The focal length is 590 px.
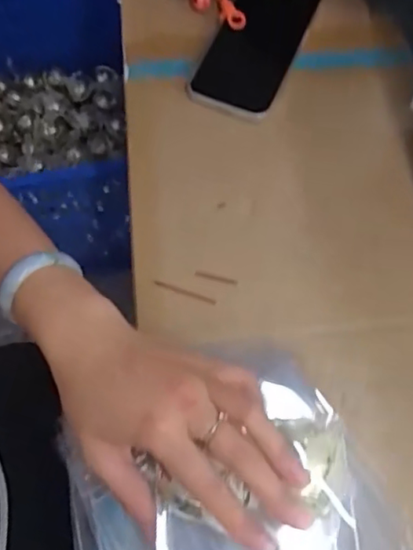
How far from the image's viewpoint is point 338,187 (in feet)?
1.51

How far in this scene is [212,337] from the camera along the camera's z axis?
16.36 inches

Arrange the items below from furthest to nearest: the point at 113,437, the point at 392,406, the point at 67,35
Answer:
the point at 67,35, the point at 392,406, the point at 113,437

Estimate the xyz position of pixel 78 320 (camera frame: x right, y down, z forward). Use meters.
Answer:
(-0.076, 0.028, 0.356)

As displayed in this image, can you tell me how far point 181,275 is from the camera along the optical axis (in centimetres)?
43.2

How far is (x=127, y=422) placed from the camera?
1.065 feet

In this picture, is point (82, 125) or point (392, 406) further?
point (82, 125)

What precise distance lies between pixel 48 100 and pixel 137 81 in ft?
2.67

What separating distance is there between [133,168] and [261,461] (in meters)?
0.25

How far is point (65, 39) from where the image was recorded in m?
1.20

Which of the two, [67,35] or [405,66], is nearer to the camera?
[405,66]

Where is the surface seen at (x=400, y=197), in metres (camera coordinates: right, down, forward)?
(0.154, -0.062, 0.462)

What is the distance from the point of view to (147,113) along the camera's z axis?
0.48m

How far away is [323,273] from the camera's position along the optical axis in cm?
43.9

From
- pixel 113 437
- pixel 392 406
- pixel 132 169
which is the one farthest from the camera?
pixel 132 169

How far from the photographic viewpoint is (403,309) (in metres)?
0.43

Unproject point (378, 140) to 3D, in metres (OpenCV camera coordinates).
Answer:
(0.142, -0.110, 0.477)

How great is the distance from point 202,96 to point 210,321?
18.7 centimetres

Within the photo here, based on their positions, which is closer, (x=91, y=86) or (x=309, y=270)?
(x=309, y=270)

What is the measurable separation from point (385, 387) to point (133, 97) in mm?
305

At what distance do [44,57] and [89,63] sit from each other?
0.303 ft

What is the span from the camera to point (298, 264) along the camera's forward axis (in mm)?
437

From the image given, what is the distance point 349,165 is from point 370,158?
0.064 feet
